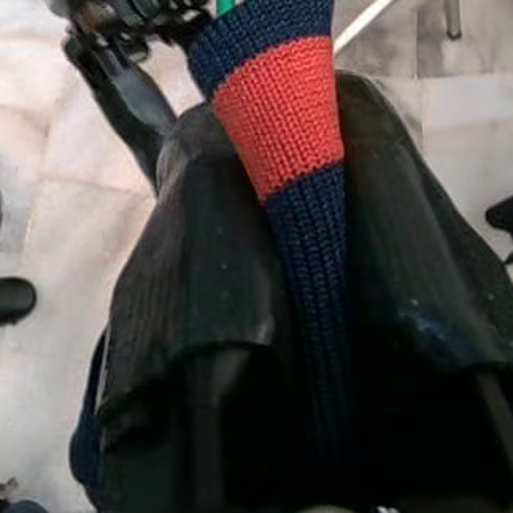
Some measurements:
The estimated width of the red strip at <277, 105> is 0.5in.
